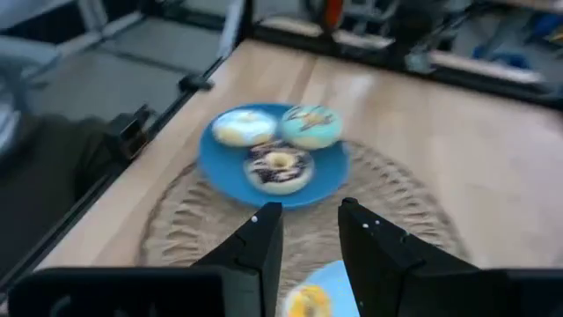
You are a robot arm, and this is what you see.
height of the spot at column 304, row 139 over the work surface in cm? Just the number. 5.7
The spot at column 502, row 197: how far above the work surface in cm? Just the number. 0.0
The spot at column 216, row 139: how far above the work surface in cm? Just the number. 3.8
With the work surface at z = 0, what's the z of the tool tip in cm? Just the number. 20.5
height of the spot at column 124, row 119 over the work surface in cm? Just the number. 5.3
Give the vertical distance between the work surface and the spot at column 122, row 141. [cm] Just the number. 4.1
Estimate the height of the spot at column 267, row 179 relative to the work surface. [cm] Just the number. 3.9
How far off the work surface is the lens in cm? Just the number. 29.4
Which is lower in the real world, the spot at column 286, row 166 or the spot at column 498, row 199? spot at column 498, row 199
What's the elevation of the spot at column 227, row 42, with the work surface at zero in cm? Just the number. 2.4
